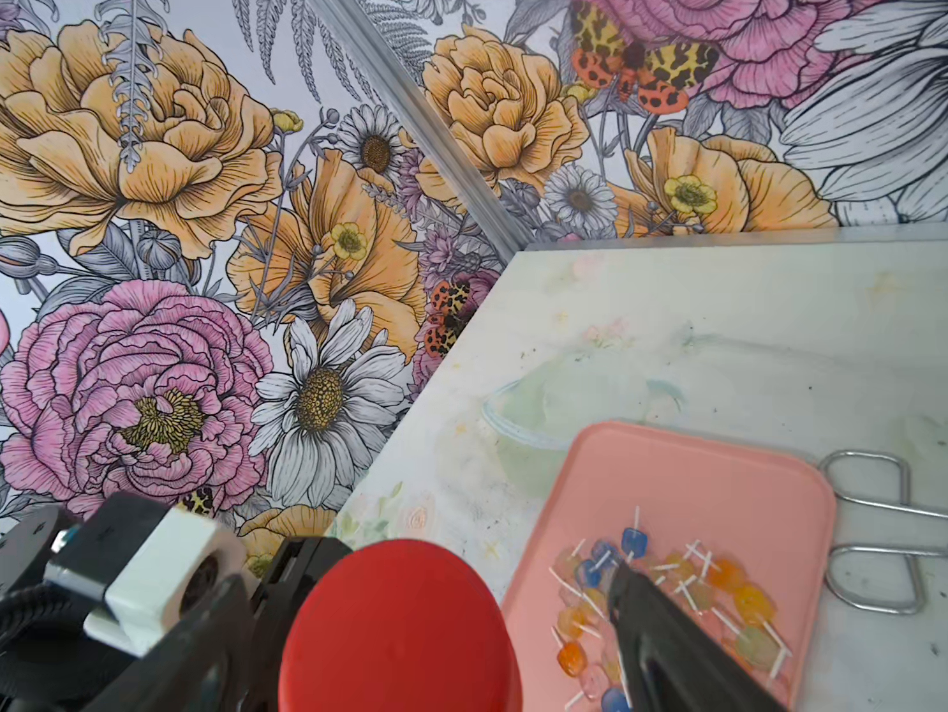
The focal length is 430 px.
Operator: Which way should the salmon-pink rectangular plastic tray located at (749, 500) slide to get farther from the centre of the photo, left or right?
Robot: Right
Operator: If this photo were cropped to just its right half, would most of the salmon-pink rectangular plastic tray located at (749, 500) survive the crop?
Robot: Yes
